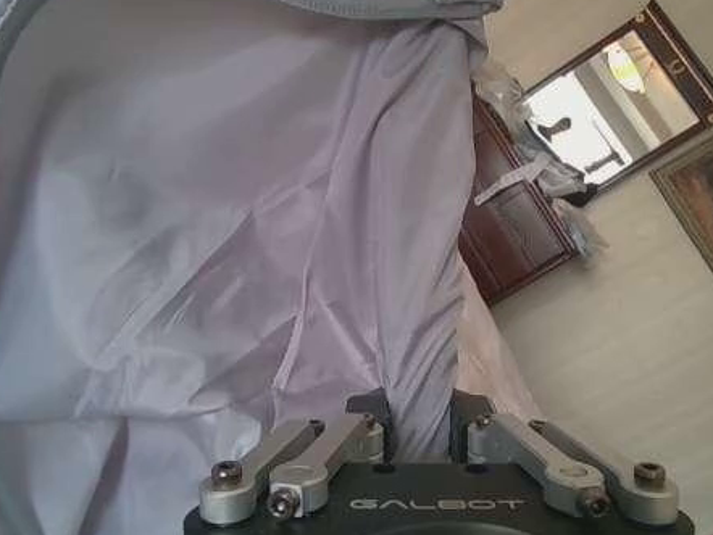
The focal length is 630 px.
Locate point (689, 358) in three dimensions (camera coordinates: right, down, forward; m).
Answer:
(1.762, 0.483, 3.249)

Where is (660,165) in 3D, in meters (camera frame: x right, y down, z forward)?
(1.626, -0.549, 3.290)

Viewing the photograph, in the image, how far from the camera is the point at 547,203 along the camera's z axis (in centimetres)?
305.2

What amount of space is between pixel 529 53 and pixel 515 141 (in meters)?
0.72

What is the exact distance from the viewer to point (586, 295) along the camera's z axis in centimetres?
344.1

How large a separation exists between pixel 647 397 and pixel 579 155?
1.36m

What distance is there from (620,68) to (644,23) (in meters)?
0.26

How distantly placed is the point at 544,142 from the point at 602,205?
1.817ft

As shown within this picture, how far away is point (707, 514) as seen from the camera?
125.88 inches

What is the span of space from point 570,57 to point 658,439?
7.065 ft

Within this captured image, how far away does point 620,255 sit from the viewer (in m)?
3.38

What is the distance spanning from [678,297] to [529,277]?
89.2 cm

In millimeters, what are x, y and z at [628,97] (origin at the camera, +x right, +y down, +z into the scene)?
(1463, -918, 3317)

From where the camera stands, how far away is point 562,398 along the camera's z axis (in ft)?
11.44

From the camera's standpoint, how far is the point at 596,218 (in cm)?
342.0

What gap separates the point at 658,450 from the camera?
3.29m

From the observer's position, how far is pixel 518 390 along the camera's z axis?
1507 mm

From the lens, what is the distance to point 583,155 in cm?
339.8
